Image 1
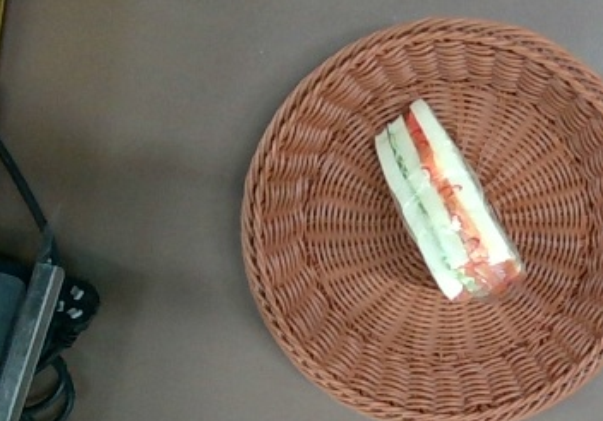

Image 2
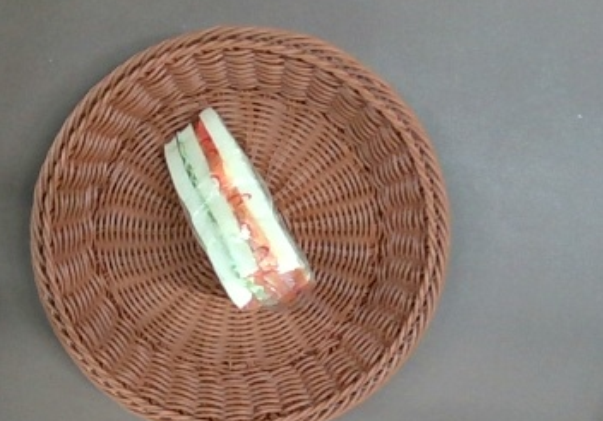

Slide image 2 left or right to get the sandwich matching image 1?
right
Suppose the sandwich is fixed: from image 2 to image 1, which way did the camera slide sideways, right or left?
left
